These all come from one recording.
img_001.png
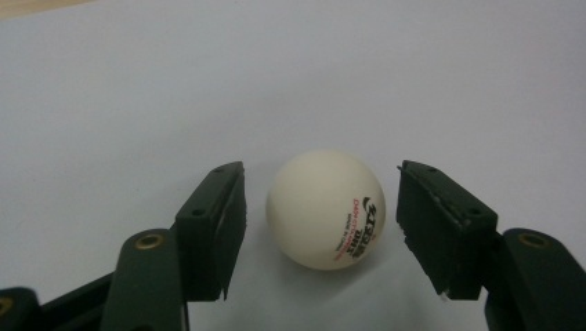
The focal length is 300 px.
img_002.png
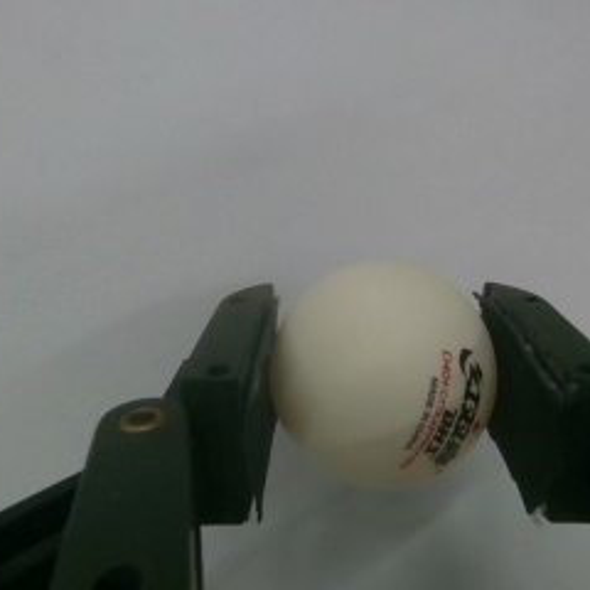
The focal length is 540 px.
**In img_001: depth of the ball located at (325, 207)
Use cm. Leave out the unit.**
8.5

